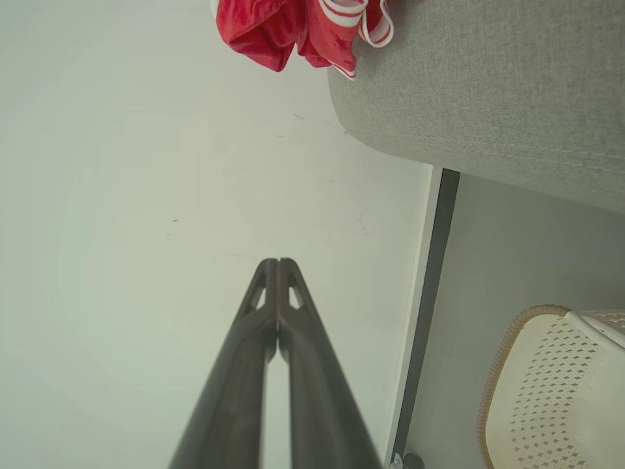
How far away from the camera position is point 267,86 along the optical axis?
21.68 inches

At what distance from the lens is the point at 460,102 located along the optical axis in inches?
7.79

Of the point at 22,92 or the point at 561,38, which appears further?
the point at 22,92

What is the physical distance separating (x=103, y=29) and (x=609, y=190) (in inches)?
24.97

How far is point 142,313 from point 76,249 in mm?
188

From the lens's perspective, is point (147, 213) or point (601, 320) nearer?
point (601, 320)

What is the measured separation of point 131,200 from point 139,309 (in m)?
0.244

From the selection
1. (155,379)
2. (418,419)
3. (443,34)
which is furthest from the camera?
(418,419)

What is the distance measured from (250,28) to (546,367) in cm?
52.3

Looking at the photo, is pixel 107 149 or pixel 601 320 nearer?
pixel 601 320

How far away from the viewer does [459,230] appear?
0.692 m

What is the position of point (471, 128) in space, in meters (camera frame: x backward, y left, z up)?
(-0.203, -0.096, 0.064)

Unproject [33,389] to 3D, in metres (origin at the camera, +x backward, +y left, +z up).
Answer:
(-0.662, 0.670, -0.369)

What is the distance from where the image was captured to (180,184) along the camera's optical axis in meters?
0.581

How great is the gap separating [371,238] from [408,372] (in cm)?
42.5

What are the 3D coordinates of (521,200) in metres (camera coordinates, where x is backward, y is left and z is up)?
(-0.539, -0.341, 0.055)

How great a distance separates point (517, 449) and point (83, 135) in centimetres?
85.7

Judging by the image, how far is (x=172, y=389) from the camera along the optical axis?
747 mm

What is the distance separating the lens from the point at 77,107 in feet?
1.645

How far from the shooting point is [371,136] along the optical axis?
37.4 centimetres

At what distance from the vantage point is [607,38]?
0.114 meters

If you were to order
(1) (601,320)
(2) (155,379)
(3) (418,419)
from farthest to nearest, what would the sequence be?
1. (3) (418,419)
2. (2) (155,379)
3. (1) (601,320)

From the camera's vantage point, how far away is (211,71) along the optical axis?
0.526 metres
